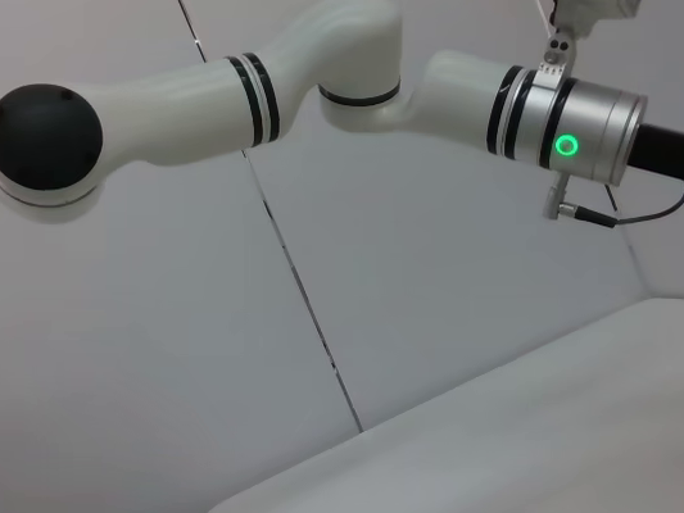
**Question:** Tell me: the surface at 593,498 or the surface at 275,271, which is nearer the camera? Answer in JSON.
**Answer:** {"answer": "surface at 593,498"}

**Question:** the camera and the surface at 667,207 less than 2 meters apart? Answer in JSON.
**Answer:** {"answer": true}

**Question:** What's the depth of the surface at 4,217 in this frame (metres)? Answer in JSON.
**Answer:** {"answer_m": 0.838}

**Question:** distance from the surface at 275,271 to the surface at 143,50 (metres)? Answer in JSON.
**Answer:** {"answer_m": 0.281}

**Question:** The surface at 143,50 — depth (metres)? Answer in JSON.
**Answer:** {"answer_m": 0.857}

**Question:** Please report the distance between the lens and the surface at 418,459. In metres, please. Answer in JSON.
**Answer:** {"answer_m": 0.754}

